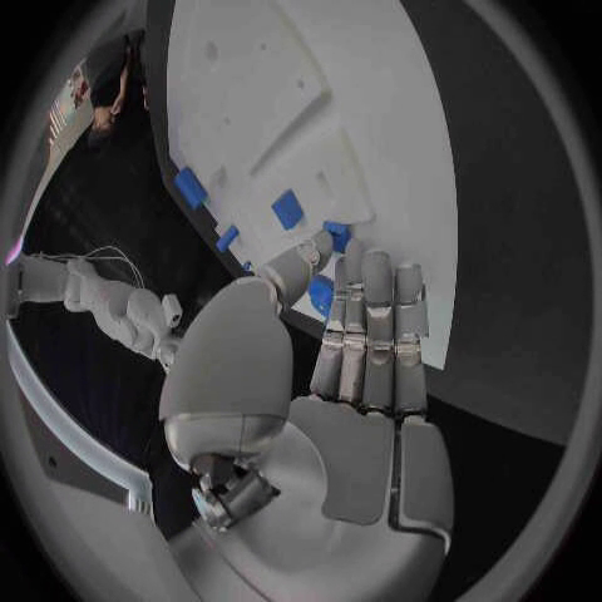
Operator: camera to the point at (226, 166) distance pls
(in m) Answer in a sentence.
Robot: The point at (226, 166) appears at a camera distance of 0.163 m.
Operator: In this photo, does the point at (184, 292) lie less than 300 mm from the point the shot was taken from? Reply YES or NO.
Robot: NO
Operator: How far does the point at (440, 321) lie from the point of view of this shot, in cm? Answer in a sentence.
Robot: Relative to the camera, the point at (440, 321) sits at a depth of 11.9 cm.
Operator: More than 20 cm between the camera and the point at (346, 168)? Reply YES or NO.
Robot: NO
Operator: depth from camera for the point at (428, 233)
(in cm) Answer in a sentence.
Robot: The point at (428, 233) has a depth from the camera of 8.5 cm.
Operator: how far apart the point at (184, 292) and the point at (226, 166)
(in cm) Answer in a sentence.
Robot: The direct distance between the point at (184, 292) and the point at (226, 166) works out to 64.0 cm.
